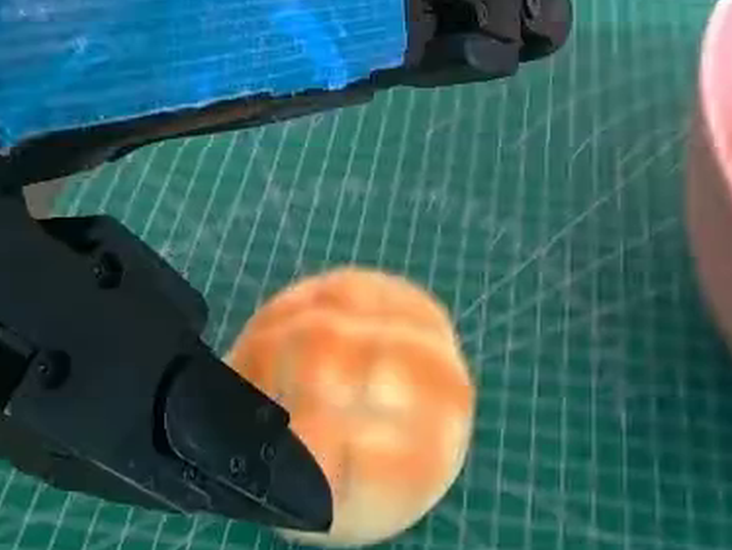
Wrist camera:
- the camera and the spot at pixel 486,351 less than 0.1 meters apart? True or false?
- False
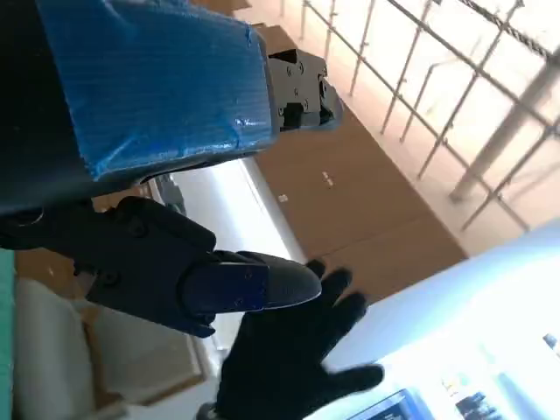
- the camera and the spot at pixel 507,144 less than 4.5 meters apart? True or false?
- True
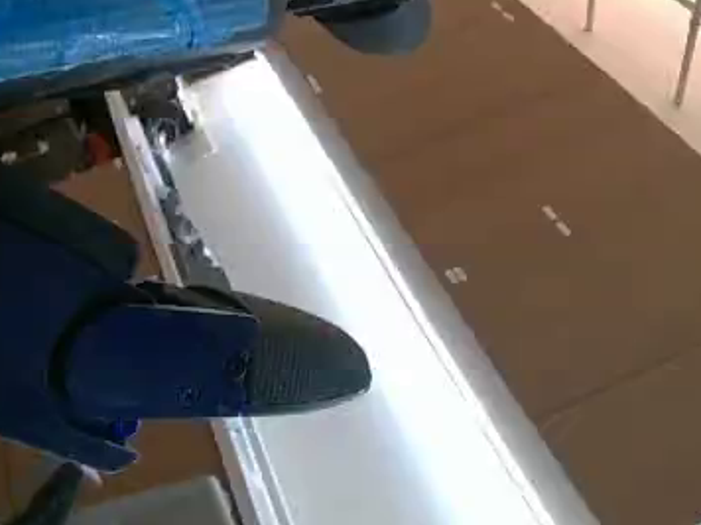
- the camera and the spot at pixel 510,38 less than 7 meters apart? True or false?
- True
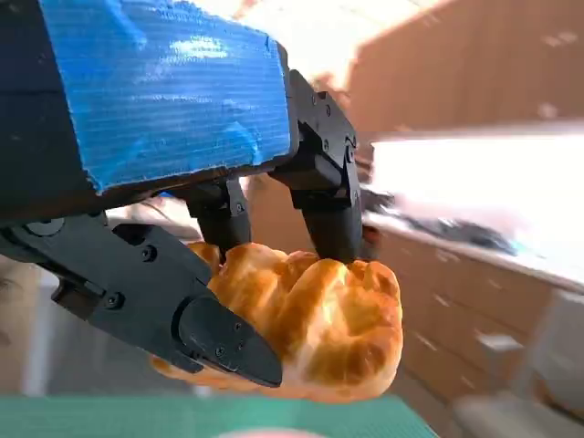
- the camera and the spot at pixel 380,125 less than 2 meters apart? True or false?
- False
